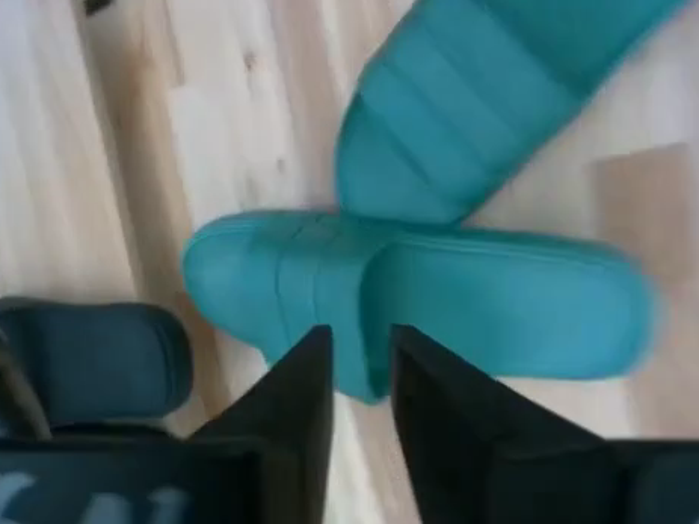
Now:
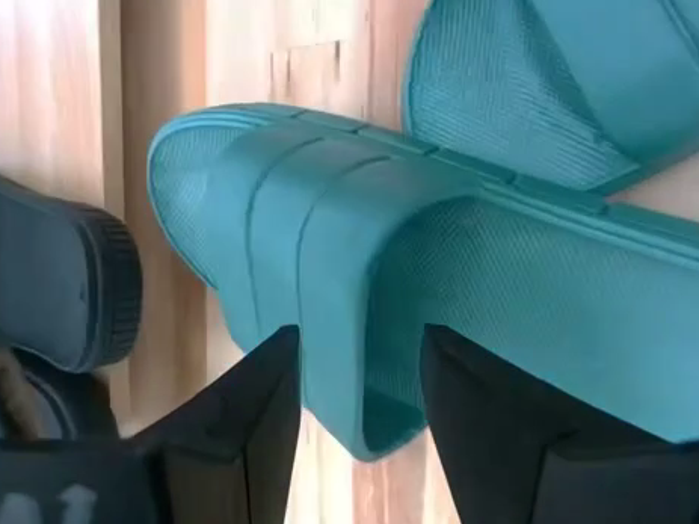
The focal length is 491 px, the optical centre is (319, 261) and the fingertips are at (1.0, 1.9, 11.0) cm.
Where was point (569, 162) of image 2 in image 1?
[435, 210]
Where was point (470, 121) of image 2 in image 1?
[378, 199]
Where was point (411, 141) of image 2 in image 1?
[347, 217]
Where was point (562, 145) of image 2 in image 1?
[429, 203]
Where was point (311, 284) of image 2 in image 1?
[325, 312]
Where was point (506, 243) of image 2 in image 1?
[419, 265]
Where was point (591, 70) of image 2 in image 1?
[433, 168]
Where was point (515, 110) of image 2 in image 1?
[401, 189]
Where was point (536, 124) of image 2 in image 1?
[413, 194]
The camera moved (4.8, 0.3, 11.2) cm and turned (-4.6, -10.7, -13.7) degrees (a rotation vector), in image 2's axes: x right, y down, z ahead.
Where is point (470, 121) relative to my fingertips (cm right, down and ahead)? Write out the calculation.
Match in image 1: (378, 199)
Lens distortion: small
Corrected for the turn = (378, 199) rotated by (4.6, 10.7, 13.7) degrees = (494, 183)
Shift in y = 183 - 121 = 62 px
Pixels from centre = 183 - 261 = -78 px
Depth = (focal length × move down - pixels from centre × move ahead) / shift = (491 × 0.3 - (-78) × 11.2) / 62 = (147.3 - (-873.6)) / 62 = 1020.9 / 62 = 16.5 cm
Right of the camera = (x - centre x) × depth / focal length = (470 - 319) × 16.5 / 491 = 5.1 cm
Down from the camera = (y - centre y) × depth / focal length = (121 - 261) × 16.5 / 491 = -4.7 cm
From the fingertips = (right, down, depth) - fingertips = (5.1, -4.7, 16.5) - (1.0, 1.9, 11.0) = (4.1, -6.6, 5.5) cm
Between the fingers? no
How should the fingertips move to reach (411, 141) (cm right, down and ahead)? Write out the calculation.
Match in image 1: (347, 217)
Lens distortion: small
Corrected for the turn = (347, 217) rotated by (4.6, 10.7, 13.7) degrees = (456, 195)
Shift in y = 195 - 141 = 54 px
Pixels from centre = 195 - 261 = -66 px
Depth = (focal length × move down - pixels from centre × move ahead) / shift = (491 × 0.3 - (-66) × 11.2) / 54 = (147.3 - (-739.2)) / 54 = 886.5 / 54 = 16.4 cm
Right of the camera = (x - centre x) × depth / focal length = (411 - 319) × 16.4 / 491 = 3.1 cm
Down from the camera = (y - centre y) × depth / focal length = (141 - 261) × 16.4 / 491 = -4.0 cm
From the fingertips = (right, down, depth) - fingertips = (3.1, -4.0, 16.4) - (1.0, 1.9, 11.0) = (2.1, -5.9, 5.4) cm
Between the fingers? no
